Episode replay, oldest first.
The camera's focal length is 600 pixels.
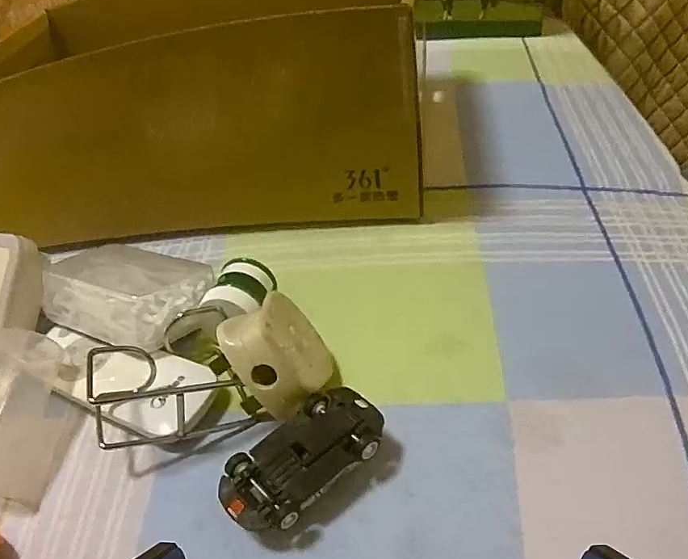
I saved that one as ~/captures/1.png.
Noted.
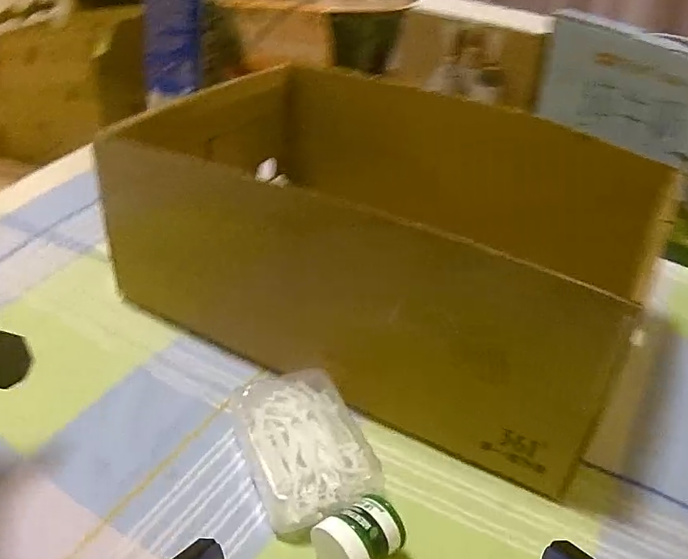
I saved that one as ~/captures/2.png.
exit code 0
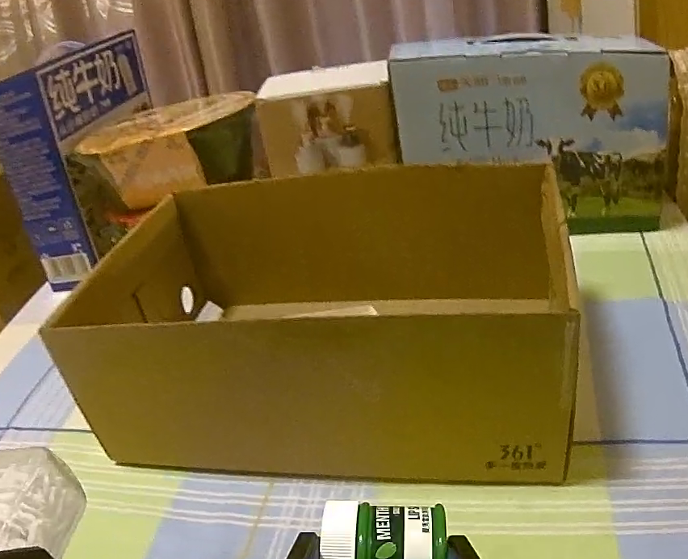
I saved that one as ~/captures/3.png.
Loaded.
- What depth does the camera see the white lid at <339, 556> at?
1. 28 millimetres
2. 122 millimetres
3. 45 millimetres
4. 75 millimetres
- 2. 122 millimetres
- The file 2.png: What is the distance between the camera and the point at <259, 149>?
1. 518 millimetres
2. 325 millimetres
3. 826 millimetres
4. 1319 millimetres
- 1. 518 millimetres
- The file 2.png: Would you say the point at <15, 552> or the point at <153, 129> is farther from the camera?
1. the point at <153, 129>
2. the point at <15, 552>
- 1. the point at <153, 129>
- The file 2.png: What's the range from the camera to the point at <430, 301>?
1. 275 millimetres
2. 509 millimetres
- 1. 275 millimetres
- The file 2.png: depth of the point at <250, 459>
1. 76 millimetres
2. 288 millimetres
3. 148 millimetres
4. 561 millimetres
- 2. 288 millimetres
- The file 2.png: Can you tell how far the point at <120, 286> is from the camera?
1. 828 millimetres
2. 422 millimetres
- 2. 422 millimetres
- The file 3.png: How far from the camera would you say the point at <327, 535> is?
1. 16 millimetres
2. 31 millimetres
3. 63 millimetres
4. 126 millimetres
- 4. 126 millimetres
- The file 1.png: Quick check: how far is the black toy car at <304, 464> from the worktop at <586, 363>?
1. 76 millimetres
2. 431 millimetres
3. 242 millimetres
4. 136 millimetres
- 4. 136 millimetres
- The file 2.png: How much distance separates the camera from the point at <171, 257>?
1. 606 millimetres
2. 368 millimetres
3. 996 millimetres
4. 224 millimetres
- 2. 368 millimetres
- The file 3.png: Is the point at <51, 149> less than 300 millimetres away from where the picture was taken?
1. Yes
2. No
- 2. No
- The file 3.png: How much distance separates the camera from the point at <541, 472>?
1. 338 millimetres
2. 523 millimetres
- 1. 338 millimetres
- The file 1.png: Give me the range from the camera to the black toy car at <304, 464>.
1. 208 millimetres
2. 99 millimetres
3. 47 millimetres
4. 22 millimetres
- 1. 208 millimetres
